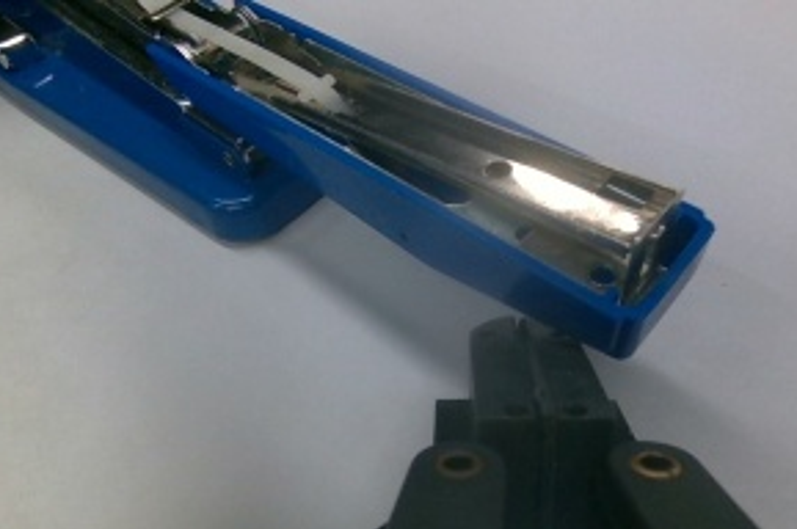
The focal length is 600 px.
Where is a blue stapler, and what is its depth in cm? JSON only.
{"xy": [249, 117], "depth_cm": 11.5}
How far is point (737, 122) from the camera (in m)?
0.156
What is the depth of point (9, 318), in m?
0.124
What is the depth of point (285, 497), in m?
0.104
